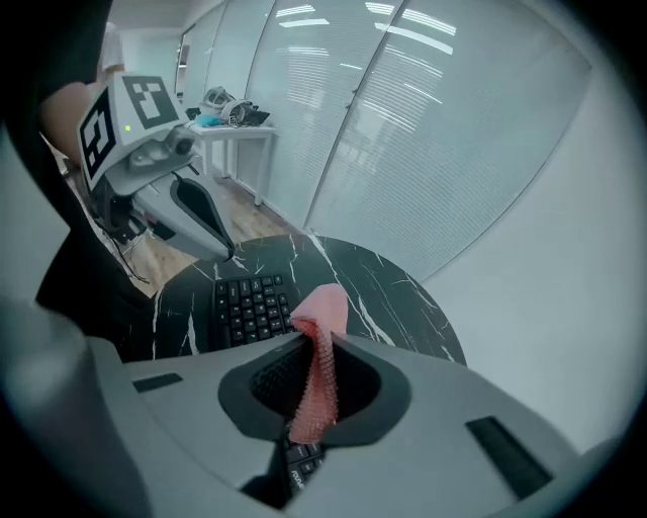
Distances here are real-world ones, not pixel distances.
Between the point at (309, 213) and the point at (259, 231), the distance is 0.5 metres.
Seen from the camera, of the point at (239, 150) and the point at (263, 256) the further one is the point at (239, 150).
The estimated distance from the point at (378, 146) to the point at (207, 294) is 1.1 metres.
The point at (259, 231) appears at a camera distance of 1.3 metres.
In this image, the depth of the point at (309, 213) is roughly 1.3 metres.
The Euclidean distance from the point at (263, 256) to the point at (346, 234) measures 1.0 metres.
Between the point at (207, 294) and the point at (378, 146), the greater distance from the camera belongs to the point at (378, 146).
From where the picture was taken, the point at (346, 234) is about 1.2 metres away.
